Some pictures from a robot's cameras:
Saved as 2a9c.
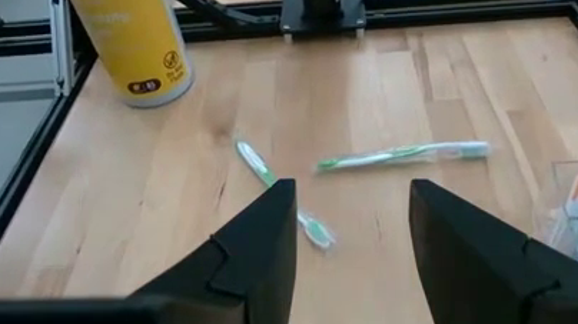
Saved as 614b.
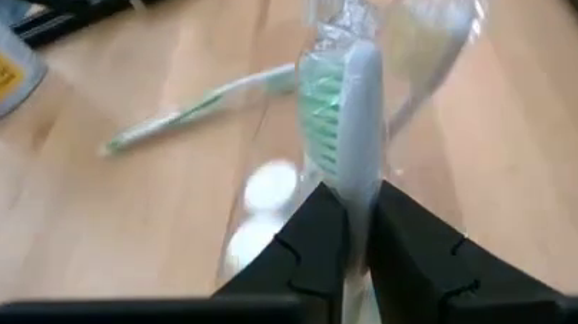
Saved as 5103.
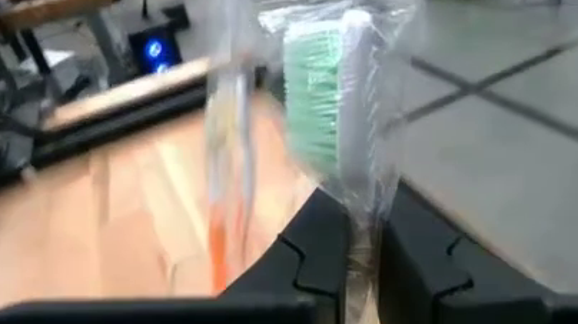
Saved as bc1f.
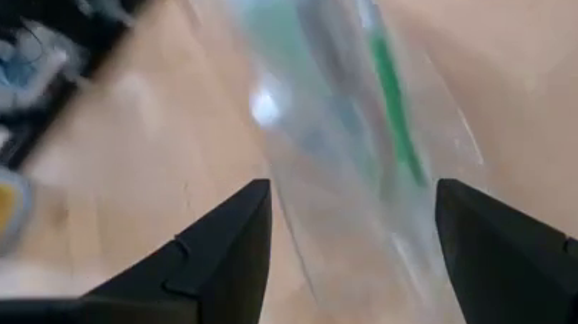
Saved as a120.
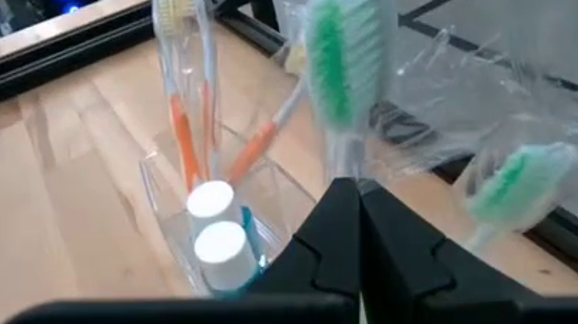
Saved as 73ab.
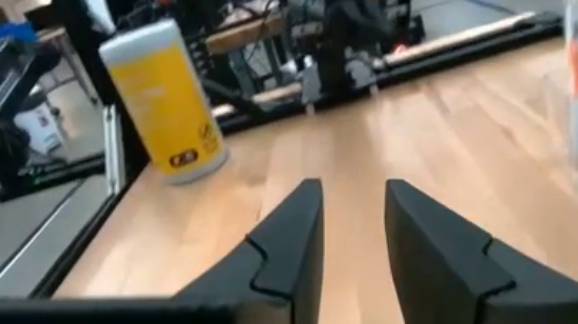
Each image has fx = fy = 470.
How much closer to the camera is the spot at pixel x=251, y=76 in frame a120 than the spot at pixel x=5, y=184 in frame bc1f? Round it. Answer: 12 centimetres
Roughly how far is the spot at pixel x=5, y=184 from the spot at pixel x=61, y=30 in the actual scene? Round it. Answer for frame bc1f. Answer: 20 centimetres
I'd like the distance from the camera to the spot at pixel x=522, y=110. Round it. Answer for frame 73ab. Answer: 52 centimetres
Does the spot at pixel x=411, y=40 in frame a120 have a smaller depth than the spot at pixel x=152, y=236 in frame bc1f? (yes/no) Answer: no
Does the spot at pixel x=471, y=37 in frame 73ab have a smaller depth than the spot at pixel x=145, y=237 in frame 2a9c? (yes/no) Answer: no
